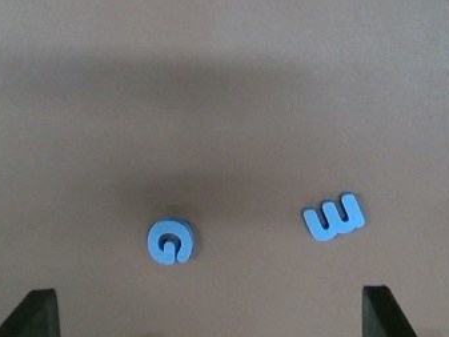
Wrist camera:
<question>find the forward offset of the blue curled letter seen at <169, 237> from the fingertips along the approach axis
Report lengths in centimeters.</question>
<answer>19.4</answer>
<question>lateral offset of the blue curled letter seen at <169, 237> from the end effector's fingertips. Report lengths in centimeters.</question>
<answer>left by 4.0</answer>
